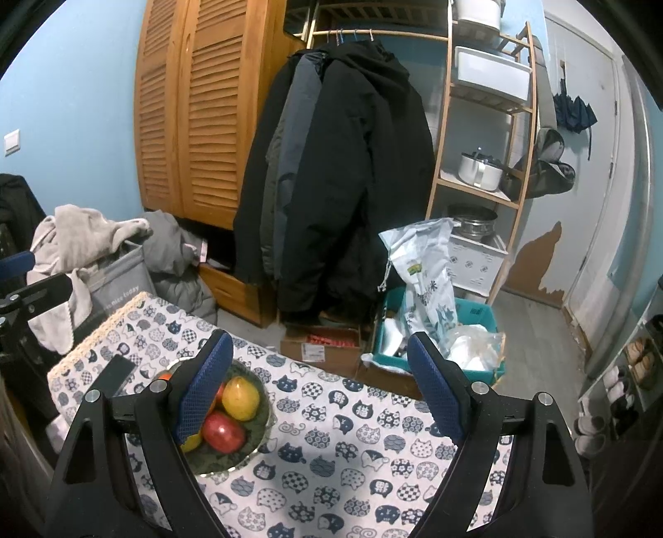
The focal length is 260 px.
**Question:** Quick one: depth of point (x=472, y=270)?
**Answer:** roughly 69.8 cm

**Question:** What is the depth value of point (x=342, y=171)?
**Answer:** roughly 55.5 cm

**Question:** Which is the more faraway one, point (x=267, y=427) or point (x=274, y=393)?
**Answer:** point (x=274, y=393)

